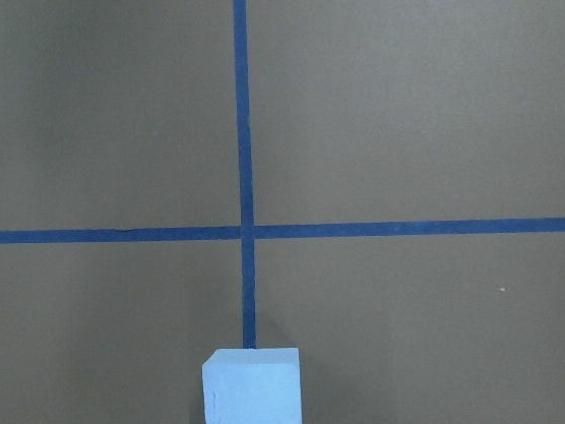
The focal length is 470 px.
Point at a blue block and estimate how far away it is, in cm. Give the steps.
Location: (251, 385)
Opposite edges: (206, 411), (300, 407)
Apparent span = sqrt((300 - 206)**2 + (411 - 407)**2) = 94 px
Real span ~ 4.9 cm
Distance from the camera = focal length * real span / apparent span = 470 * 4.9 / 94 = 24.5 cm
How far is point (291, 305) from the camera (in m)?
0.303
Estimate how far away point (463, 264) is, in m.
0.297
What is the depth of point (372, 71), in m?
0.311
